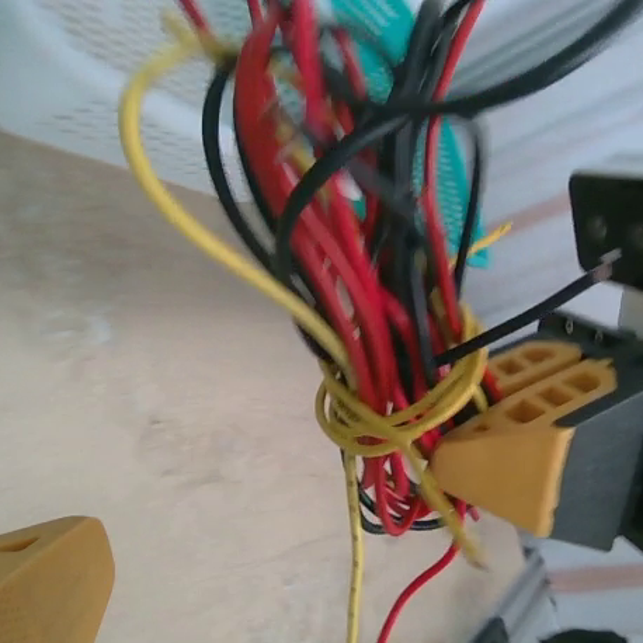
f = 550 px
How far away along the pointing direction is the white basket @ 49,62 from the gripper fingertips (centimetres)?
16.3cm
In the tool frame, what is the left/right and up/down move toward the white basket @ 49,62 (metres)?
0.126m to the left, 0.074m up
